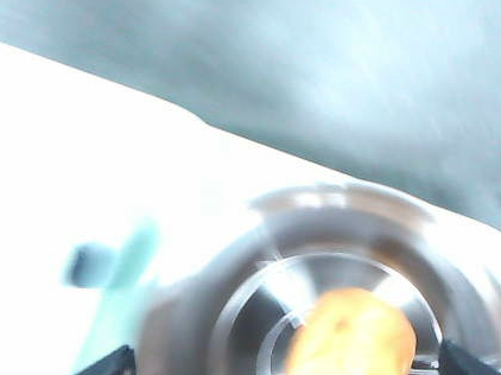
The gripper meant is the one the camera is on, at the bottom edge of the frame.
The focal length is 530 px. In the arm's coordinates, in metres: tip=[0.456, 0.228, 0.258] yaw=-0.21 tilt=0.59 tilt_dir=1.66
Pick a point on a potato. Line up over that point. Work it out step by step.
Potato: at (352, 353)
Where the gripper would land: (322, 353)
Gap right in the picture ≈ 0.009 m
Gap up in the picture ≈ 0.001 m
Picture right, in the arm's axes = (cos(yaw), sin(yaw)) = (cos(-0.21), sin(-0.21)) = (0.978, -0.208)
Picture up, in the arm's axes = (-sin(yaw), cos(yaw)) = (0.208, 0.978)
Move = gap right × picture right + gap up × picture up = 0.009 × (0.978, -0.208) + 0.001 × (0.208, 0.978) = (0.009, -0.001) m
Goal = tip + move = (0.456, 0.228) + (0.009, -0.001) = (0.465, 0.227) m
Length of the move = √(0.009² + (-0.001)²) = 0.009 m
Already lined up (within 0.02 m)? 0.009 < 0.02, so yes
